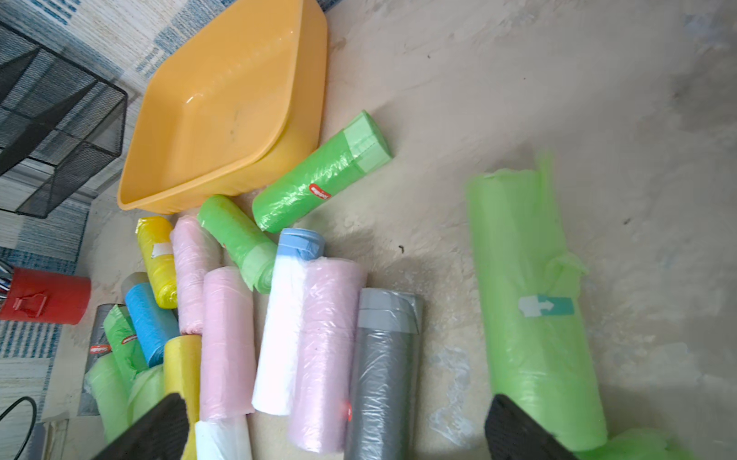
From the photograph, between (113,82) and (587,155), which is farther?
(113,82)

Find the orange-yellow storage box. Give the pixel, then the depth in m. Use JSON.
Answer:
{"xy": [207, 177], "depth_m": 0.317}

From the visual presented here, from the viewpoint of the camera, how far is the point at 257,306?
330 millimetres

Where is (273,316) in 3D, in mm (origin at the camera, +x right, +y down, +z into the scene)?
(-85, 71, 263)

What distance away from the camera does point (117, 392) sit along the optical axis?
1.146ft

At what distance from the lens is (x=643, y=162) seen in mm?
210

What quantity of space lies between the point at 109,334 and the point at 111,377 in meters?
0.060

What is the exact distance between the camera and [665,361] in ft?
0.587

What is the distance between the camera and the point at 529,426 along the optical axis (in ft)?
0.270

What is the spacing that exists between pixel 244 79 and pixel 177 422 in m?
0.494

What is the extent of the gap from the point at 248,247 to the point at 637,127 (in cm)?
31.8

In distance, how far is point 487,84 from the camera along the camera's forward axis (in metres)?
0.278

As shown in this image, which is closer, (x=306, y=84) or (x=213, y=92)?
(x=306, y=84)

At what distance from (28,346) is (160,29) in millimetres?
674

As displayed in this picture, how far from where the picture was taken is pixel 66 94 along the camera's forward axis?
0.505 m

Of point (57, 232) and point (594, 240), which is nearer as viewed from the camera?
point (594, 240)

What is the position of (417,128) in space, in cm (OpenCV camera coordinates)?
(4.4, -8.8, 29.7)

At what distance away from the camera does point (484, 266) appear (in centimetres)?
19.1
